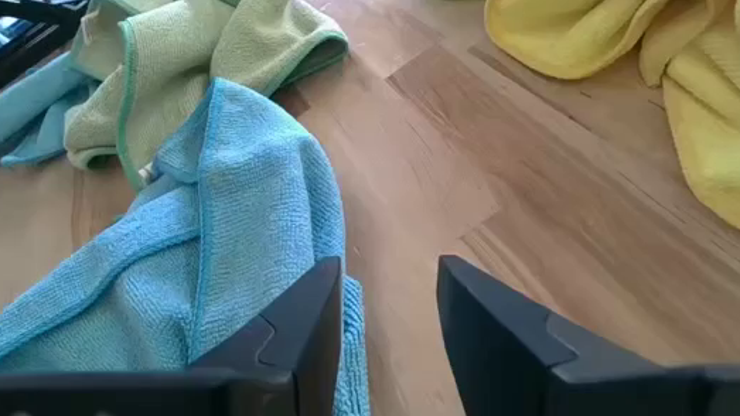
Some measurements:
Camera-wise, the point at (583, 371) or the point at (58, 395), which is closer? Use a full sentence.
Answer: For the point at (583, 371) versus the point at (58, 395), closer to the camera is the point at (58, 395).
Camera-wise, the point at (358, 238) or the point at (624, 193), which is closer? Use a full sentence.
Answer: For the point at (358, 238) versus the point at (624, 193), closer to the camera is the point at (624, 193).
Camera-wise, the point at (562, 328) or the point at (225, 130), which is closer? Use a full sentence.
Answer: For the point at (562, 328) versus the point at (225, 130), closer to the camera is the point at (562, 328).
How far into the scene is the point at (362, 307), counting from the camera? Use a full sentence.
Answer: The depth at the point at (362, 307) is 18.5 cm.
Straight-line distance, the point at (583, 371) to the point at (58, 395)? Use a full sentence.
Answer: The vector from the point at (583, 371) to the point at (58, 395) has a length of 5.6 cm.
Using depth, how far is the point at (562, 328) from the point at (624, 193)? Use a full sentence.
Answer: distance from the point at (562, 328) to the point at (624, 193) is roughly 12.4 cm
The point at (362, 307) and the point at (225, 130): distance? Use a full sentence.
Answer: The 3D distance between the point at (362, 307) and the point at (225, 130) comes to 10.3 cm.
